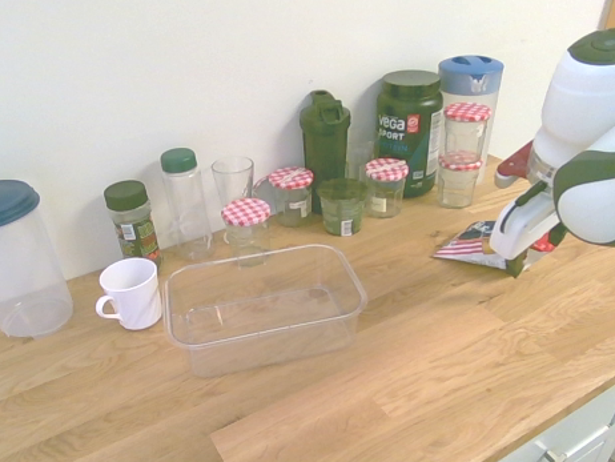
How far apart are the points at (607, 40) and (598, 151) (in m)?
0.116
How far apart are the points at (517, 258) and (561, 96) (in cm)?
25.0
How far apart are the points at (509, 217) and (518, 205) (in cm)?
1.8
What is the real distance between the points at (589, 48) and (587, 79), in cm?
2.9
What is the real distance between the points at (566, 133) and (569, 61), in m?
0.072
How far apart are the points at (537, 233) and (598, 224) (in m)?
0.197
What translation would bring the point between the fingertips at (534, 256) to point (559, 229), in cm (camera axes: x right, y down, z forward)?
2.7, -3.7, -2.1
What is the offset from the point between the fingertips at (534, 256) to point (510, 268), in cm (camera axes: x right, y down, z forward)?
-4.5, 1.9, -2.2
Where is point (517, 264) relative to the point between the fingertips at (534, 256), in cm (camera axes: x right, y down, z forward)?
-4.8, 1.4, -5.0
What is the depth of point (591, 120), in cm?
52.1
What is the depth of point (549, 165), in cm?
59.1
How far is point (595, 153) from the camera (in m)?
0.470
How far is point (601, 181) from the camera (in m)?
0.455
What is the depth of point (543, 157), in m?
0.591
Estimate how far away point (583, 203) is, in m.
0.474
